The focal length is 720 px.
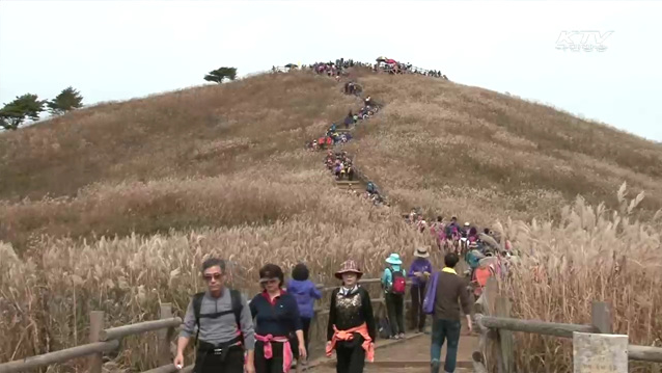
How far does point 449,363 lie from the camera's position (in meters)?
8.56

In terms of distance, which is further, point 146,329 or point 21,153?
point 21,153

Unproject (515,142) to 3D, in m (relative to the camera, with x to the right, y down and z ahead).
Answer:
(13.88, -3.29, 54.06)

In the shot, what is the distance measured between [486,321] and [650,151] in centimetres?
5924

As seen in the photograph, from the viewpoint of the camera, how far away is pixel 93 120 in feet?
216

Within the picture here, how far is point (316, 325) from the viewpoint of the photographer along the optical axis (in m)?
11.3

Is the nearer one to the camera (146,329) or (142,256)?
(146,329)

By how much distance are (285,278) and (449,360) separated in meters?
3.62

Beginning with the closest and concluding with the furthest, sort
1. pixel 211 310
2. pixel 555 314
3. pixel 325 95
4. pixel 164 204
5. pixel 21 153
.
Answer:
pixel 211 310 → pixel 555 314 → pixel 164 204 → pixel 21 153 → pixel 325 95

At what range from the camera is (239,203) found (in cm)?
2275

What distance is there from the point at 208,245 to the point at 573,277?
6.70 meters

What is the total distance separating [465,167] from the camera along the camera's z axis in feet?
147

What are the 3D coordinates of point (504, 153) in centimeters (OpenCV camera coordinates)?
(1194, -228, 4925)

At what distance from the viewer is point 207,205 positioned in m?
22.6

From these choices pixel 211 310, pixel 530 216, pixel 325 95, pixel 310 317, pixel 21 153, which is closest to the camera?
pixel 211 310

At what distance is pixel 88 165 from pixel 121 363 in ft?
162

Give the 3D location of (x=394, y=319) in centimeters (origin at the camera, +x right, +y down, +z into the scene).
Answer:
(112, 232, 1254)

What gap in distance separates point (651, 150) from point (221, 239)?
56.1 m

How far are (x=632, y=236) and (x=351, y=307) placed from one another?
116 inches

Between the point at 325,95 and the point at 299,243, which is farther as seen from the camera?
the point at 325,95

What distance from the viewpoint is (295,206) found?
2327 cm

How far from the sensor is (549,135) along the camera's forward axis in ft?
197

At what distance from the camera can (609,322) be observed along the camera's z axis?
5442mm
